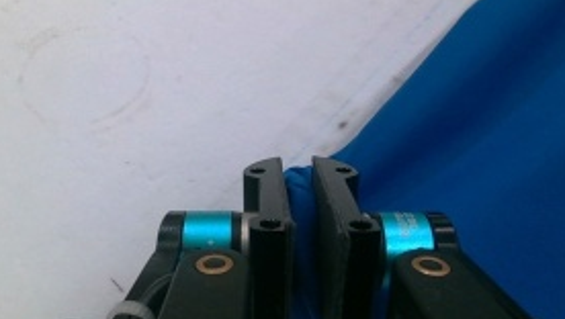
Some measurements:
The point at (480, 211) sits 0.134 m from the camera.
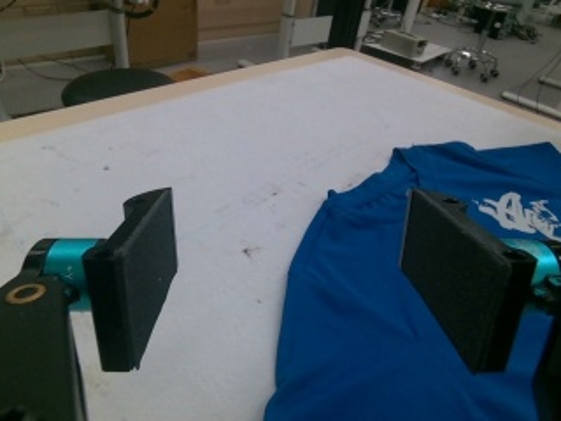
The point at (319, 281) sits 0.253 m from the camera.
